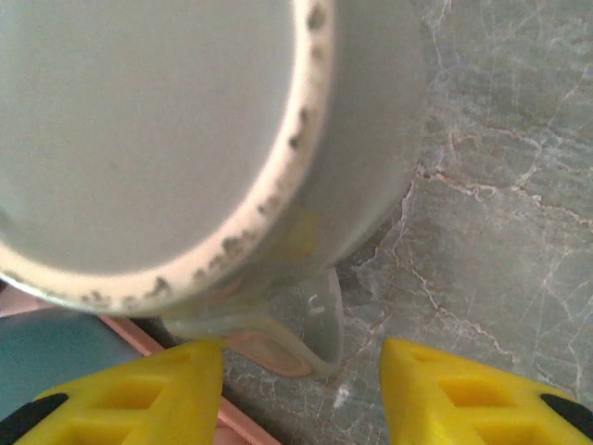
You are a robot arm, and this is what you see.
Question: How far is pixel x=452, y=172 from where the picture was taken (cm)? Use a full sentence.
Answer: The camera's distance to pixel x=452, y=172 comes out to 12.4 cm.

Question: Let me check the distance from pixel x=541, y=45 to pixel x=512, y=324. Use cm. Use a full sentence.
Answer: As the crow flies, pixel x=541, y=45 to pixel x=512, y=324 is 9.3 cm.

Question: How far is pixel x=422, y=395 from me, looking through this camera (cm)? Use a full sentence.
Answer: Pixel x=422, y=395 appears at a camera distance of 6.4 cm.

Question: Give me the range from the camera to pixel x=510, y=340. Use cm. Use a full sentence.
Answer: Seen from the camera, pixel x=510, y=340 lies at a depth of 12.9 cm.

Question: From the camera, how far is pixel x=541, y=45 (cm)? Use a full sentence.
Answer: The distance from the camera to pixel x=541, y=45 is 11.2 cm.

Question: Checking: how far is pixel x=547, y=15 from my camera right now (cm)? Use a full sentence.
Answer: The depth at pixel x=547, y=15 is 11.0 cm.

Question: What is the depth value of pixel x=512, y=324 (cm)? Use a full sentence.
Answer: The camera sees pixel x=512, y=324 at a depth of 12.8 cm.

